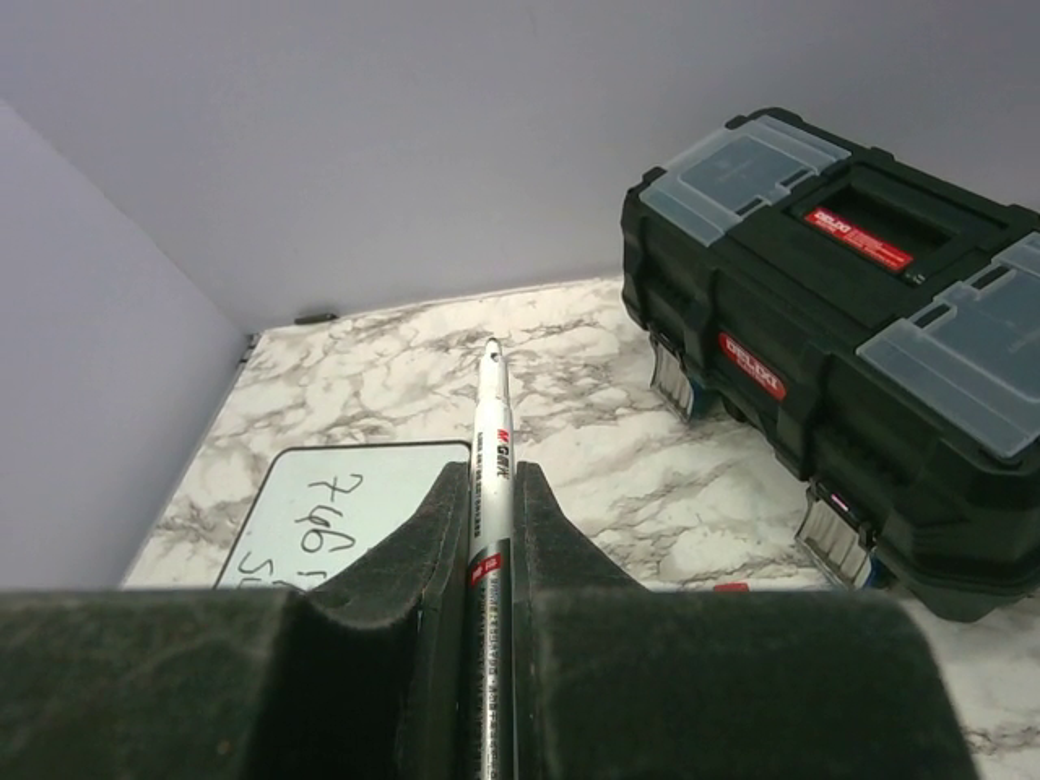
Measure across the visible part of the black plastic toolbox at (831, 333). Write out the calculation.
Actual size ≈ 35.3 cm
Edge pixels: (831, 134), (831, 564)
Apparent size = 564 - 134 = 430 px
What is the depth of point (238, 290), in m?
1.01
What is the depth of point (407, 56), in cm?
65.6
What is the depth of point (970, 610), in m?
0.44
